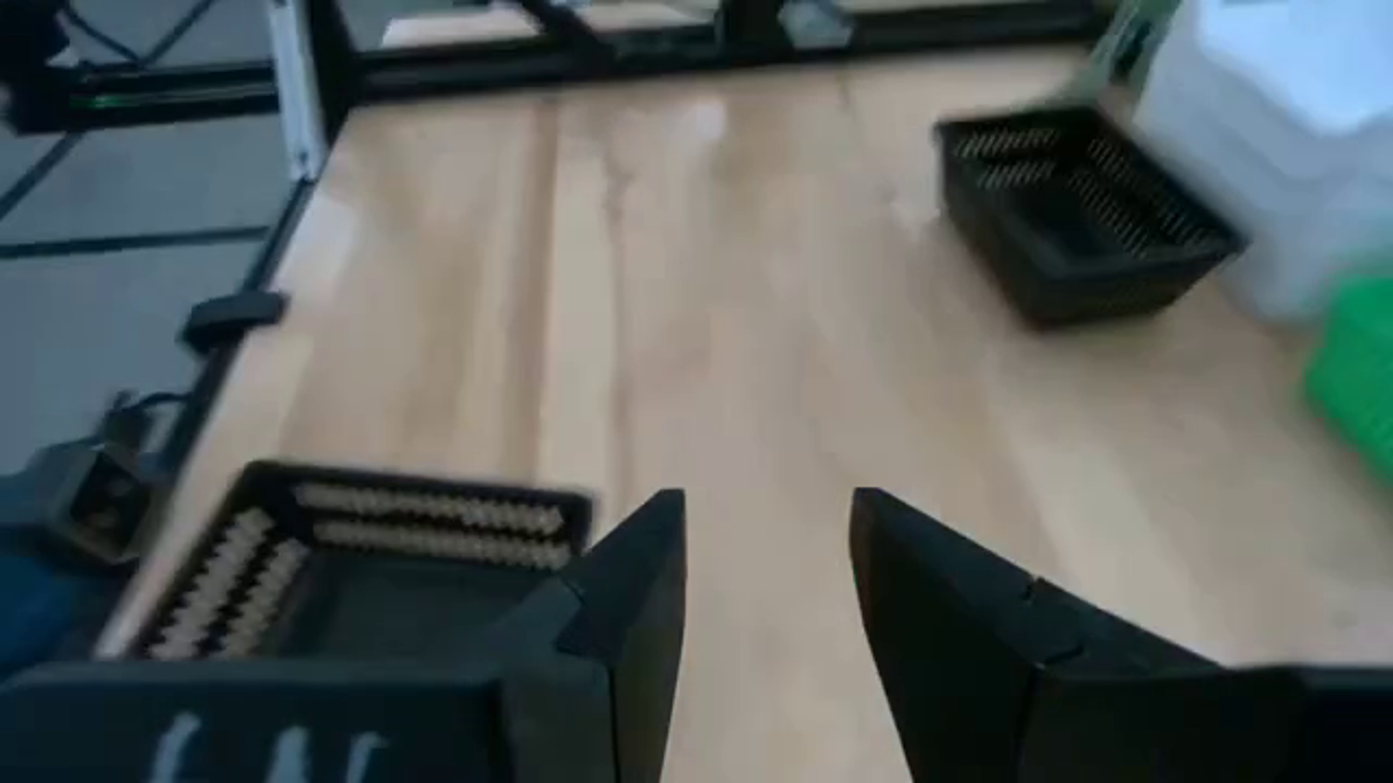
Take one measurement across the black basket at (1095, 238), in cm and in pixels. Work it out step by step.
Physical size ≈ 15.1 cm
Edges: (1004, 115), (1157, 310)
Size in pixels = √((1157 - 1004)² + (310 - 115)²) = 248 px
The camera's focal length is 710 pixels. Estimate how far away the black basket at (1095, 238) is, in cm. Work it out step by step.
Distance from the camera = focal length · physical size / size in pixels = 710 · 15.1 / 248 = 43.2 cm
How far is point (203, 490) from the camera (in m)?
0.342
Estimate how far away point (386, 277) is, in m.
0.442
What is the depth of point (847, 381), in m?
0.371
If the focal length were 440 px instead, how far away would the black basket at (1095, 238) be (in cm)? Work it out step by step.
Distance from the camera = focal length · physical size / size in pixels = 440 · 15.1 / 248 = 26.8 cm
